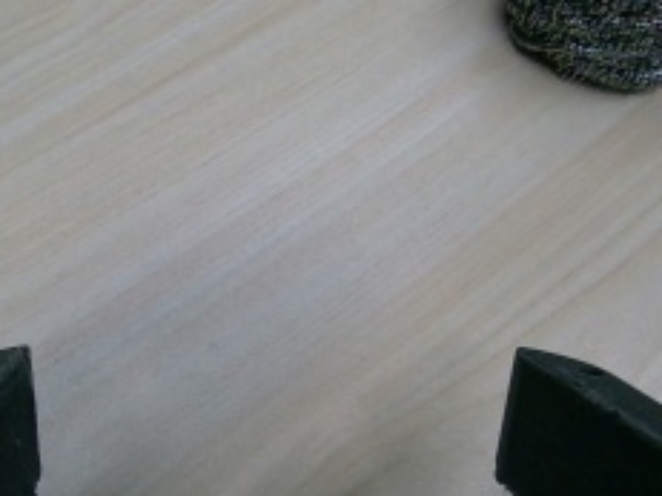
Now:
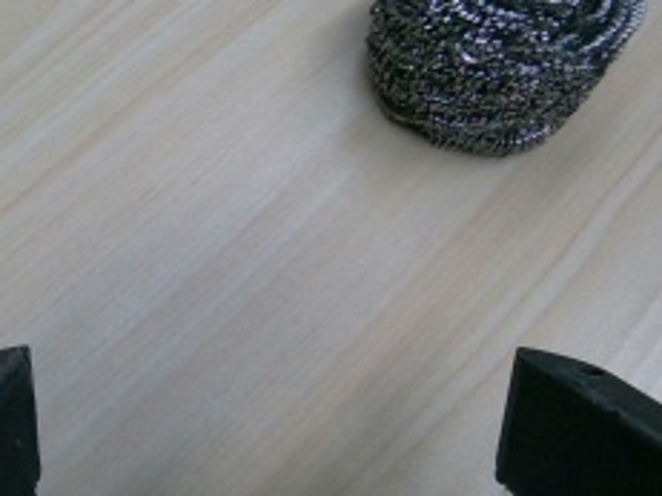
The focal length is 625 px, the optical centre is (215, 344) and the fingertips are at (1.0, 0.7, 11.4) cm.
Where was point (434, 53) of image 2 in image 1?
out of view
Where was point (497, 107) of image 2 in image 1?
[636, 32]
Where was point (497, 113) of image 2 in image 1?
[635, 39]
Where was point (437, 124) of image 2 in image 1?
[570, 51]
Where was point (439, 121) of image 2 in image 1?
[574, 48]
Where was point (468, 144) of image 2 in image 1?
[595, 77]
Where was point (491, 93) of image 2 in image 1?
[635, 15]
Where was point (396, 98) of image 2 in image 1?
[533, 27]
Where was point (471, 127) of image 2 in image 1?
[605, 55]
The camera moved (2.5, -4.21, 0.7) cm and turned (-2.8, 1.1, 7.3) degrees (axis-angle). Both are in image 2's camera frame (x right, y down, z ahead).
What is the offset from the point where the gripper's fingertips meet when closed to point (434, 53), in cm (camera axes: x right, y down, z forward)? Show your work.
In image 1: out of view, so can't triangulate
Estimated depth: about 13.9 cm
Right of the camera = (x - centre x) * depth / focal length = (434 - 215) * 13.9 / 625 = 4.9 cm
Down from the camera = (y - centre y) * depth / focal length = (53 - 344) * 13.9 / 625 = -6.5 cm
From the fingertips = (right, down, depth) - fingertips = (4.9, -6.5, 13.9) - (1.0, 0.7, 11.4) = (3.9, -7.2, 2.5) cm
Is that point where the fingertips would close? no
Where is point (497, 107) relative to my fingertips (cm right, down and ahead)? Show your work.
In image 1: (636, 32)
Lens distortion: small
Corrected for the turn = (636, 32) rotated by (2.8, -1.1, -7.3) degrees = (585, -55)
Disparity in y = -55 - 107 = -162 px
Pixels from centre = -55 - 344 = -399 px
Depth = (focal length * move down - pixels from centre * move ahead) / disparity = (625 * (-4.21) - (-399) * 0.7) / (-162) = (-2631.25 - (-279.3)) / (-162) = -2351.95 / (-162) = 14.5 cm
Right of the camera = (x - centre x) * depth / focal length = (497 - 215) * 14.5 / 625 = 6.5 cm
Down from the camera = (y - centre y) * depth / focal length = (107 - 344) * 14.5 / 625 = -5.5 cm
From the fingertips = (right, down, depth) - fingertips = (6.5, -5.5, 14.5) - (1.0, 0.7, 11.4) = (5.5, -6.2, 3.1) cm
Is that point where the fingertips would close? no
